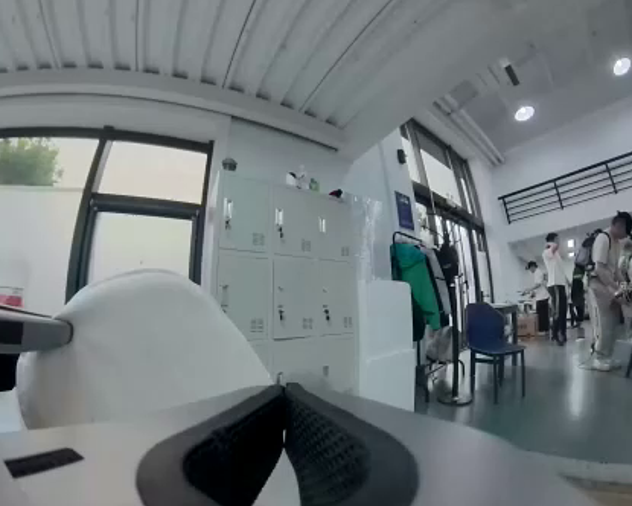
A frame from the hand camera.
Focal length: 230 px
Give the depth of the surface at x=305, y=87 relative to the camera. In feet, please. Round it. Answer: around 6 feet
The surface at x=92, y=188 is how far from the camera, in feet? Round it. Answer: around 4 feet
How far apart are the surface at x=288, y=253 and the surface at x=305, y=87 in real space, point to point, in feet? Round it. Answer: around 5 feet
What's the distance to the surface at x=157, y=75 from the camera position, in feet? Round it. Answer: around 4 feet
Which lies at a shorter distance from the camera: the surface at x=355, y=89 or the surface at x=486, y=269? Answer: the surface at x=355, y=89
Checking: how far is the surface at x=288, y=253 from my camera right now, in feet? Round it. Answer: around 4 feet
